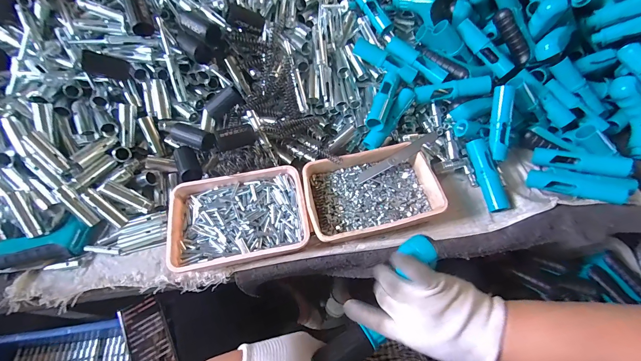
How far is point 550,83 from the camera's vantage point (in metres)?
0.520

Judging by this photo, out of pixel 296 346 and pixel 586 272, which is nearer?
pixel 296 346

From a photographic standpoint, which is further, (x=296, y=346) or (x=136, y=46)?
(x=136, y=46)

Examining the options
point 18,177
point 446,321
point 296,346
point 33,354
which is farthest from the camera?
point 33,354

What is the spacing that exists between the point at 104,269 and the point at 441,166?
550 millimetres

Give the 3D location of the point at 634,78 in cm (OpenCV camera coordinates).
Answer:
(53.8, -17.4, 49.6)

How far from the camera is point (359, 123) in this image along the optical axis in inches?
20.67

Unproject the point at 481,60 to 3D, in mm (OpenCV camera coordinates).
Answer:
(294, -219, 528)

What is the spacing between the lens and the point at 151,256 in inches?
17.24

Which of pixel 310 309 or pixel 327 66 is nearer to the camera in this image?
pixel 327 66

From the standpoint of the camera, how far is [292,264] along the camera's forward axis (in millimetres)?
431

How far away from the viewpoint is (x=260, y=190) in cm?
47.0

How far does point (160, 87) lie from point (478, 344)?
0.577 m

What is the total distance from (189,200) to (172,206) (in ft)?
0.096

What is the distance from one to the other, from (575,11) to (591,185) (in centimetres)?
34.4

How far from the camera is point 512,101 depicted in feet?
1.570

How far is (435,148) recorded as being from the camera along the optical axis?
517 mm

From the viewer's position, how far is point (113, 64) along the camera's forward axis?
473 millimetres

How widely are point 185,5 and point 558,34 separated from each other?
0.642m

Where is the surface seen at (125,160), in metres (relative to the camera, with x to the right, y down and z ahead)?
(-0.321, -0.033, 0.477)

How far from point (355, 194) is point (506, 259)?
1.484 ft

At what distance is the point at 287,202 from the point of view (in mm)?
460

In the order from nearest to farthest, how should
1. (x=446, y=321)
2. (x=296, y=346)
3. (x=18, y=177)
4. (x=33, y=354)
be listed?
(x=446, y=321)
(x=296, y=346)
(x=18, y=177)
(x=33, y=354)
